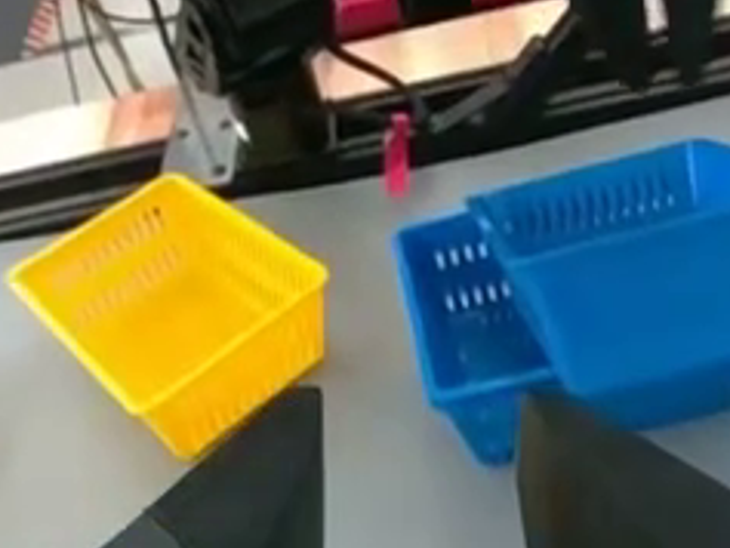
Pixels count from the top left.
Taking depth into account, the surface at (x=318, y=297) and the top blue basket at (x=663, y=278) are 7 inches apart.
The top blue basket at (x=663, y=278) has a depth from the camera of 14 inches.
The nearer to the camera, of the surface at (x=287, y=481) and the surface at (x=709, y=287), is the surface at (x=287, y=481).
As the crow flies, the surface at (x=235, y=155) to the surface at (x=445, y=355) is 10 inches.
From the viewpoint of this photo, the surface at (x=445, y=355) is 18 inches away.
